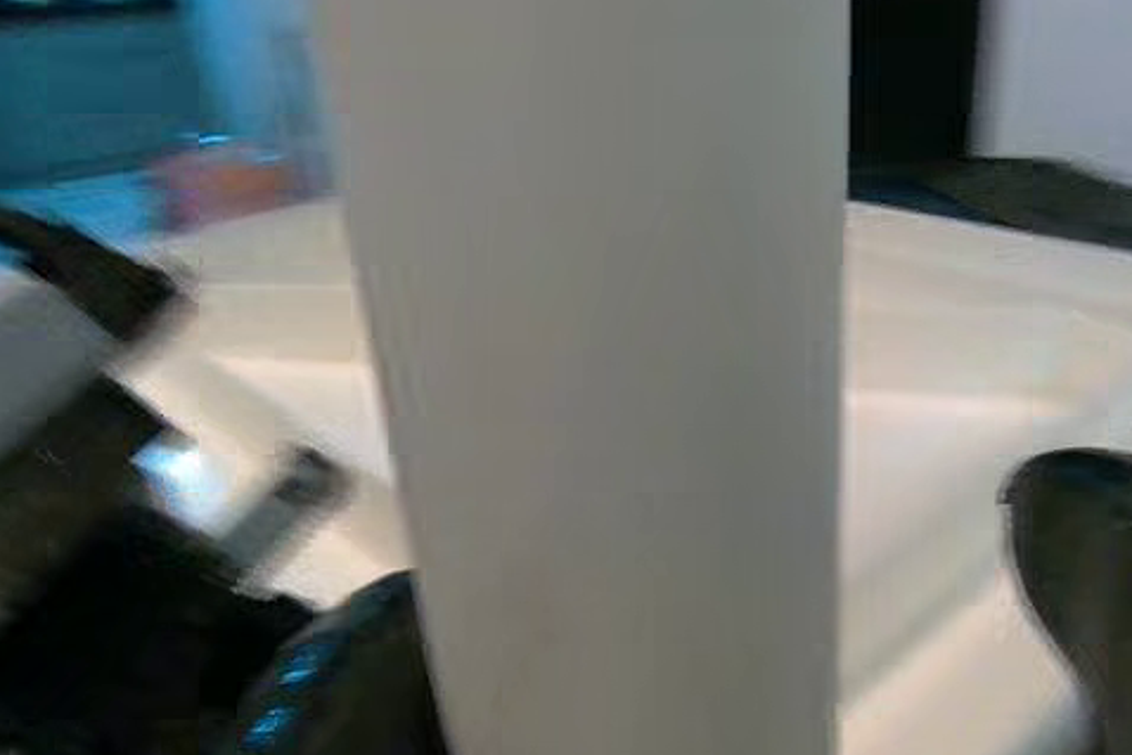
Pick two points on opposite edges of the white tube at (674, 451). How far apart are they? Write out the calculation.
Real span ≈ 3.1 cm
Opposite edges: (400, 460), (838, 446)
Apparent span = √((838 - 400)² + (460 - 446)²) = 438 px
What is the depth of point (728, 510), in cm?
6.3
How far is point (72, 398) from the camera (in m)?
0.11
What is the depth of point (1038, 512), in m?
0.09
